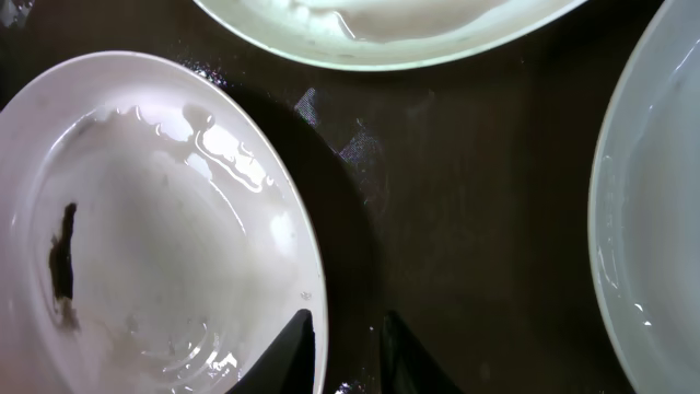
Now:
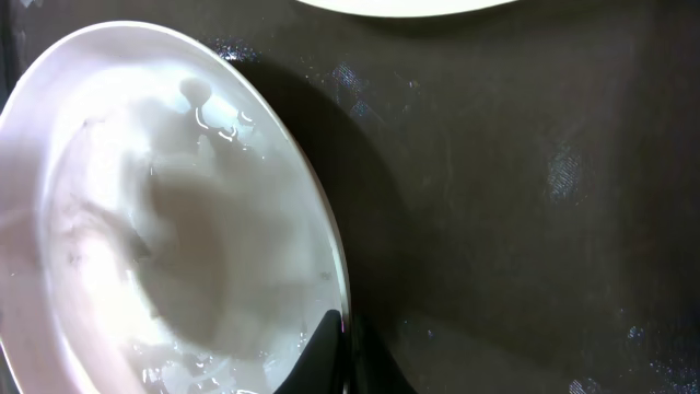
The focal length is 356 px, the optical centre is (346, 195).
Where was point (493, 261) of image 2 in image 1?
[430, 268]
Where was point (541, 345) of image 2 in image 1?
[467, 337]
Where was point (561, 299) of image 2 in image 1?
[482, 299]
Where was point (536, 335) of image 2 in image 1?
[463, 329]
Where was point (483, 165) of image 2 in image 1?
[423, 191]
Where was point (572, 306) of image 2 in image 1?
[490, 305]
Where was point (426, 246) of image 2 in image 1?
[376, 256]
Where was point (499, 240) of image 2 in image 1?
[435, 251]
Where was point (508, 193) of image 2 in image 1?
[441, 213]
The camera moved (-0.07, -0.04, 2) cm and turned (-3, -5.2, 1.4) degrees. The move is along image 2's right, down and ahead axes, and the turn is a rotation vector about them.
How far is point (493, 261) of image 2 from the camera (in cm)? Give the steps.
Same point in image 1: (430, 268)
Lens distortion: small
Without the rotation = (430, 268) rotated by (3, 5.2, -1.4) degrees = (466, 248)
Shift in x = 466 - 493 = -27 px
Pixels from centre = 466 - 346 = 120 px
Depth = (focal length * move right - pixels from centre * move ahead) / shift = (356 * (-0.07) - 120 * 2) / (-27) = (-24.92 - 240) / (-27) = -264.92 / (-27) = 9.8 cm
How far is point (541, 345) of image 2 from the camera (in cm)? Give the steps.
Same point in image 1: (467, 337)
Lens distortion: small
Without the rotation = (467, 337) rotated by (3, 5.2, -1.4) degrees = (505, 317)
Shift in x = 505 - 541 = -36 px
Pixels from centre = 505 - 346 = 159 px
Depth = (focal length * move right - pixels from centre * move ahead) / shift = (356 * (-0.07) - 159 * 2) / (-36) = (-24.92 - 318) / (-36) = -342.92 / (-36) = 9.5 cm
